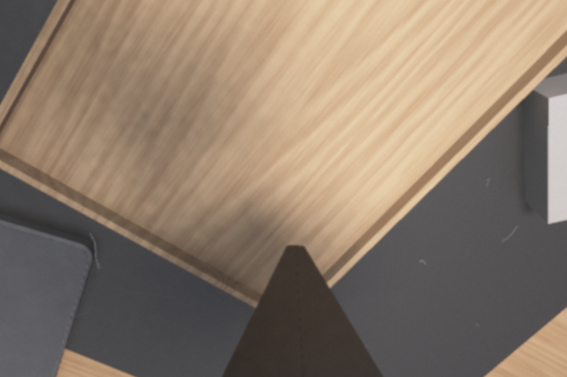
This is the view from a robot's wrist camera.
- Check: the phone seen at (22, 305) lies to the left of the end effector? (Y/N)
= Y
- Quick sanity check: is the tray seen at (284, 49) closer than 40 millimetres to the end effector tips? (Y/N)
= N
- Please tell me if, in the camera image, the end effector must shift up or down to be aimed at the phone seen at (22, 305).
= down
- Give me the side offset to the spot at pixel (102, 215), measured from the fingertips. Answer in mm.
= left 101
